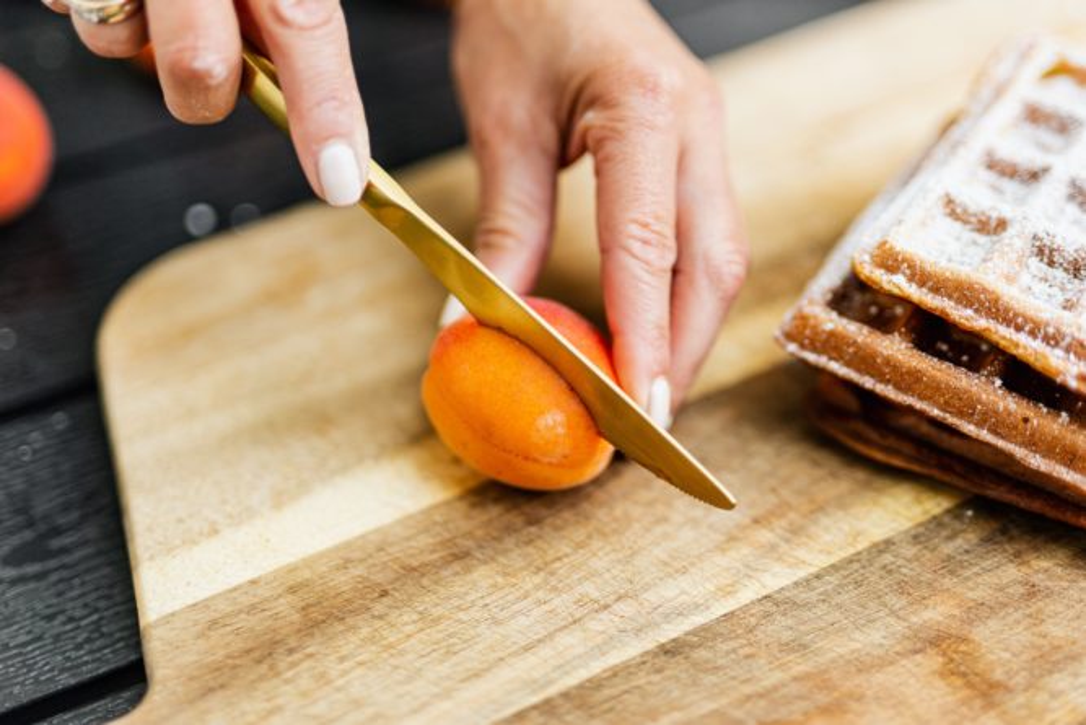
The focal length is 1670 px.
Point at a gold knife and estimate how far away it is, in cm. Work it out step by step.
Location: (510, 315)
Opposite edges: (246, 70), (730, 505)
Size in pixels = √((730 - 246)² + (505 - 70)²) = 651 px
Physical size ≈ 15.2 cm
Distance from the camera = focal length × physical size / size in pixels = 1670 × 15.2 / 651 = 39.0 cm
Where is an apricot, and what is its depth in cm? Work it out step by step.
Location: (516, 403)
Opposite edges: (437, 339), (599, 471)
Size in pixels = √((599 - 437)² + (471 - 339)²) = 209 px
Physical size ≈ 5.0 cm
Distance from the camera = focal length × physical size / size in pixels = 1670 × 5.0 / 209 = 40.0 cm
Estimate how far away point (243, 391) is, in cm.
45.5
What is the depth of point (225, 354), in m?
0.466
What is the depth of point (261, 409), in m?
0.449
